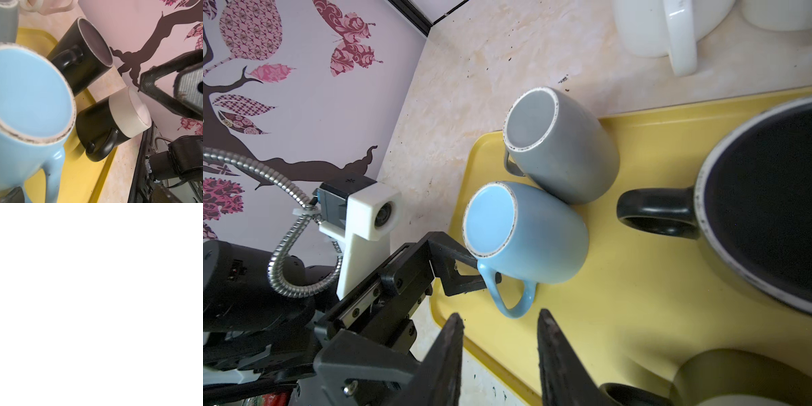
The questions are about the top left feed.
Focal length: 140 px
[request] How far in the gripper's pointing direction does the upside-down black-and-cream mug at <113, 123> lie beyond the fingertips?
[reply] That'd be 0.114 metres.
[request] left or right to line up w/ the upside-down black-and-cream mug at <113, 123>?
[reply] Easy: right.
